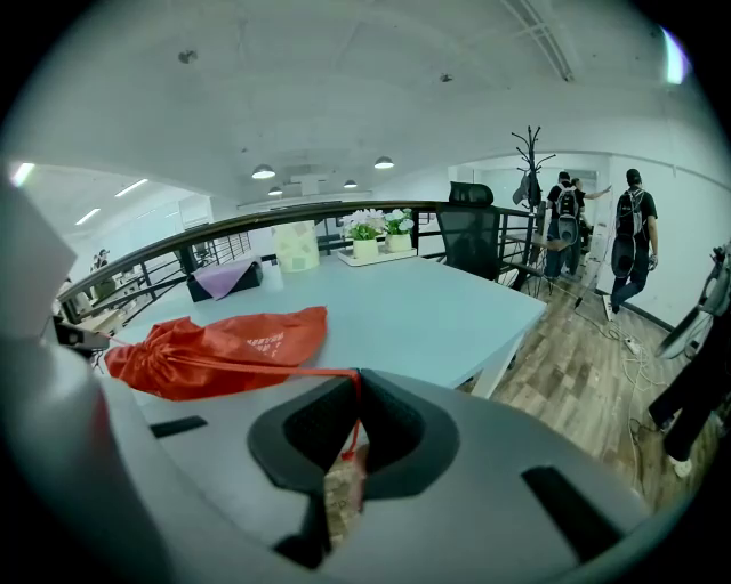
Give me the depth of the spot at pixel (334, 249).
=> 948 millimetres
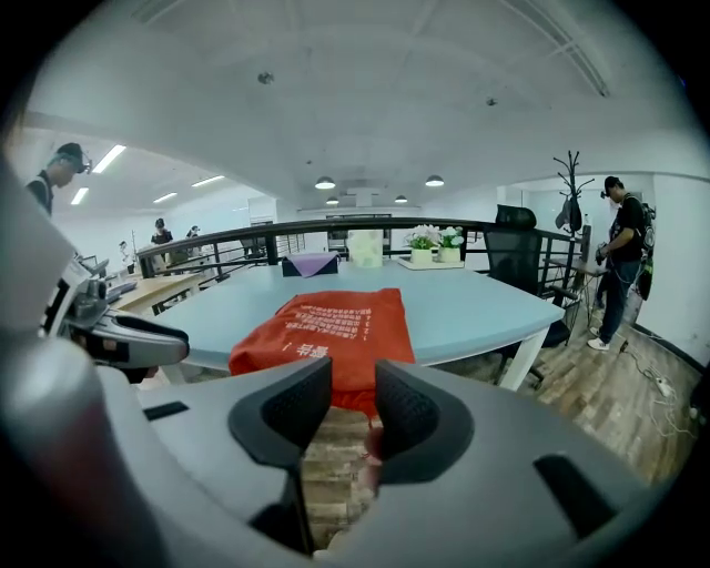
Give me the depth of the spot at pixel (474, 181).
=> 3693 millimetres
